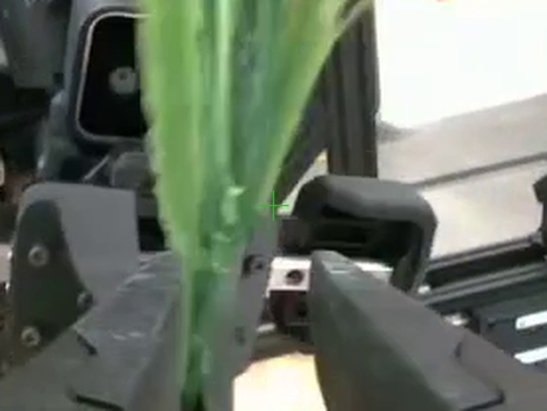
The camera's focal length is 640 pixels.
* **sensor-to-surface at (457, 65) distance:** 337.2 cm
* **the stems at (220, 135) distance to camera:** 11.3 cm
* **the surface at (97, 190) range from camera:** 16.2 cm
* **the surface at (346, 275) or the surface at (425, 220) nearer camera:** The surface at (346, 275)
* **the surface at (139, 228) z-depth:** 18.2 cm
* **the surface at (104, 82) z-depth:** 19.3 cm
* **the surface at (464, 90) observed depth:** 343.4 cm
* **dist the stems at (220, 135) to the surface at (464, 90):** 351.0 cm
